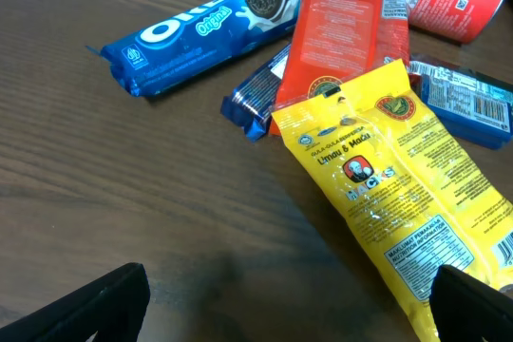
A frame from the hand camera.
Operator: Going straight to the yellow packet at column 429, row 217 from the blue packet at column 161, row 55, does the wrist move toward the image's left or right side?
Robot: right
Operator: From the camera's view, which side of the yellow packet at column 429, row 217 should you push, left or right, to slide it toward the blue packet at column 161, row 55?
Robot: right
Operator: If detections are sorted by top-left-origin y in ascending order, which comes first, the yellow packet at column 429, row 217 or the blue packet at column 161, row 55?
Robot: the blue packet
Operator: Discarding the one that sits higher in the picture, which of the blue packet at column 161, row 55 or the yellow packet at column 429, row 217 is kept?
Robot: the yellow packet
